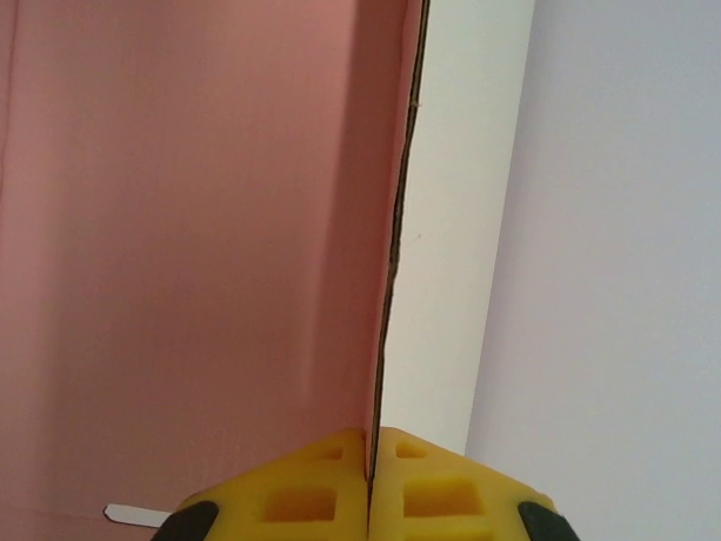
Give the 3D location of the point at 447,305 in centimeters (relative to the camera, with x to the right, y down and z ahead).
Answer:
(7.1, 2.8, 37.5)

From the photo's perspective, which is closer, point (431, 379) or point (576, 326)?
point (431, 379)

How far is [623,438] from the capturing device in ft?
1.402

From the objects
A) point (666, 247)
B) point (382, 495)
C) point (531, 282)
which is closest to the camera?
point (382, 495)

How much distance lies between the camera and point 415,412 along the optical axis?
359 mm

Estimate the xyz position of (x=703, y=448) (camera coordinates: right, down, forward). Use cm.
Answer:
(29.6, 15.4, 39.0)

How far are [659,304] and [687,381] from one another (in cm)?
7.1

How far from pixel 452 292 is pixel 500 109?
0.544ft

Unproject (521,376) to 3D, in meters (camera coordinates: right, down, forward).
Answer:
(0.170, 0.113, 0.484)

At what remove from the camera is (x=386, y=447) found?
3.17 inches

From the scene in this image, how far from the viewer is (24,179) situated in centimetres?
11.0

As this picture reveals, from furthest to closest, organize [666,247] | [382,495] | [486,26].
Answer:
[666,247] > [486,26] > [382,495]

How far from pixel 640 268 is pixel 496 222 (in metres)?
0.134

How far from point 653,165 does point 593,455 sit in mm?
280

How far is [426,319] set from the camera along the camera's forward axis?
348 mm

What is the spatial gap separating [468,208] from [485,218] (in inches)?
1.64

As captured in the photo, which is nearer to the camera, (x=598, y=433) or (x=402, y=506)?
(x=402, y=506)

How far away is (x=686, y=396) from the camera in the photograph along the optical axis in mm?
397

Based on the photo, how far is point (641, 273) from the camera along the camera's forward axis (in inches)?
16.28

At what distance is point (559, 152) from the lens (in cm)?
45.1

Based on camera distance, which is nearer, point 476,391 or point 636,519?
point 636,519

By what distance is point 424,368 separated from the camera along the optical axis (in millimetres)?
358

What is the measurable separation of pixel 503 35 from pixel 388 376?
29.3 centimetres
